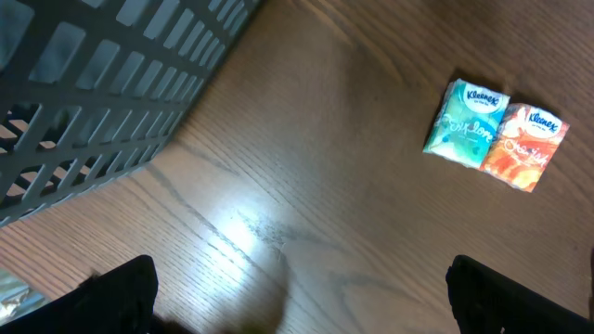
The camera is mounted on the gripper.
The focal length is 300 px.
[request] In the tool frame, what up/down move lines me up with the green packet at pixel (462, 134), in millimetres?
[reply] down by 25 mm
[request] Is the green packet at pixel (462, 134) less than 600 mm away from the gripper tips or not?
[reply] yes
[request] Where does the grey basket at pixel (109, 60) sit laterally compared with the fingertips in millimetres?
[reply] left by 96 mm
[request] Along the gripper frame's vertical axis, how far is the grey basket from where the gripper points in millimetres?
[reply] up by 54 mm
